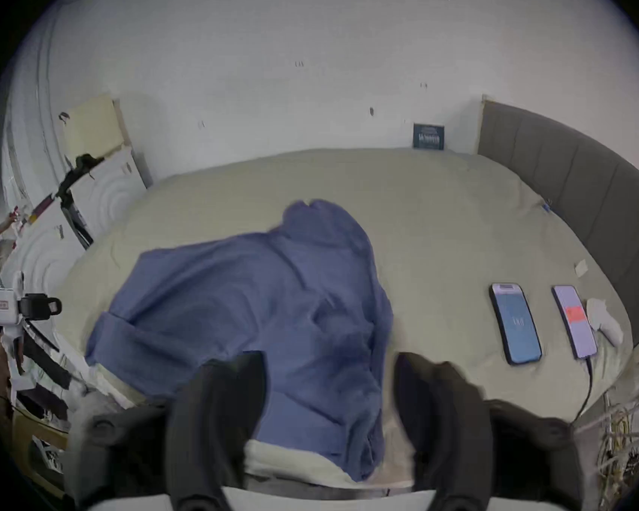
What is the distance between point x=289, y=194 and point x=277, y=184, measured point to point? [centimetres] It comes to 11.7 centimetres.
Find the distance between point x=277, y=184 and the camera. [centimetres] It's about 70.9 centimetres away.
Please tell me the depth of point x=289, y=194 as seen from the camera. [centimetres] Roughly 62.8 centimetres.
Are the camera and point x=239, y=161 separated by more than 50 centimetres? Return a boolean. True
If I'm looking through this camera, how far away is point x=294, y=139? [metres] Somewhere near 1.063 metres.
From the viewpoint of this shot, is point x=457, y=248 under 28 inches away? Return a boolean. True
